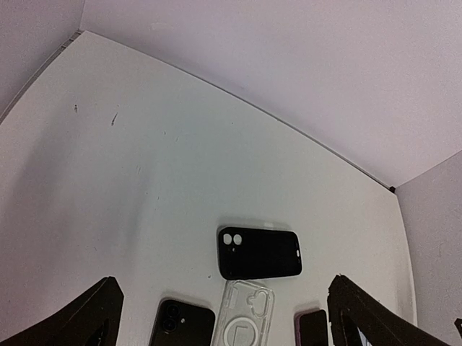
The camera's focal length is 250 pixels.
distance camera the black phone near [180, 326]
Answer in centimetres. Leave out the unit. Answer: 24.6
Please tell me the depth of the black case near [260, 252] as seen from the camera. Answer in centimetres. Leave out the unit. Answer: 35.7
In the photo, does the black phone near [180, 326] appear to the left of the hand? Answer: Yes
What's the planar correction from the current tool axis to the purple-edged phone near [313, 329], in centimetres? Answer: right: 14.7 / down: 29.1
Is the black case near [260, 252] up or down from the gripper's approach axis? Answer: down
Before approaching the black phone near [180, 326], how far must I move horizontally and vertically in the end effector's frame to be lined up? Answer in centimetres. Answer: left: 5.1 / down: 18.5
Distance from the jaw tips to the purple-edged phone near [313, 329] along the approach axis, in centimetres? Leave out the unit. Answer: 12.3
